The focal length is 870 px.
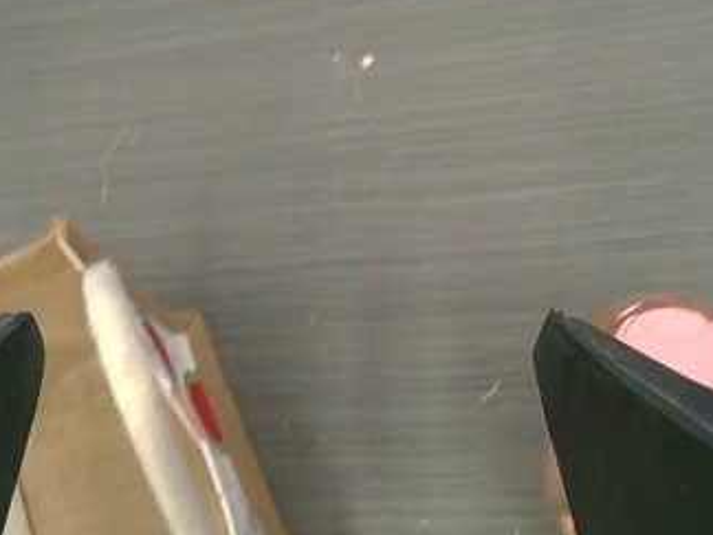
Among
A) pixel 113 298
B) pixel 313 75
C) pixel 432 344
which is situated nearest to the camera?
pixel 113 298

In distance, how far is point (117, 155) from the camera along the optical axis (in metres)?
0.529

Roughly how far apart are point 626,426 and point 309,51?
44.8 centimetres

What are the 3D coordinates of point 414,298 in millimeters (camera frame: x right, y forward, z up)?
(31, 465, -16)

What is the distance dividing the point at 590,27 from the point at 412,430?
0.824ft

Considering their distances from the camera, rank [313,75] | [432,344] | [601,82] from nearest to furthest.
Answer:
[432,344], [601,82], [313,75]

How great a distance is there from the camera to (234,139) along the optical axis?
1.698 feet

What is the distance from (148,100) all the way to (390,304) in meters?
0.210

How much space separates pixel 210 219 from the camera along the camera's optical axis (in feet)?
1.651

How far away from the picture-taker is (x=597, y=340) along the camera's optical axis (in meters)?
0.131

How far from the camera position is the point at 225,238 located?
0.497 metres

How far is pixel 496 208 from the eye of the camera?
1.554ft

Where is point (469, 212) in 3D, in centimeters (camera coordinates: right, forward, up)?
(6.1, 47.5, 3.0)

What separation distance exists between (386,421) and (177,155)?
0.678 ft

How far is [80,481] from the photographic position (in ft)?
1.519

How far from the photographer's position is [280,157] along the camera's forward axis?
1.668ft

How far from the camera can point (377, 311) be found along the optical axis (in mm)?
466

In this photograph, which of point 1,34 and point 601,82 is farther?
point 1,34

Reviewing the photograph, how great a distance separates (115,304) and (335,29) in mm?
357

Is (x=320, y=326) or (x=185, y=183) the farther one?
(x=185, y=183)

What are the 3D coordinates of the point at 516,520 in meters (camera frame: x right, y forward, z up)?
(0.075, 0.420, -0.120)

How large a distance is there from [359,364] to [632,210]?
0.164m

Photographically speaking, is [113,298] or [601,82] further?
[601,82]
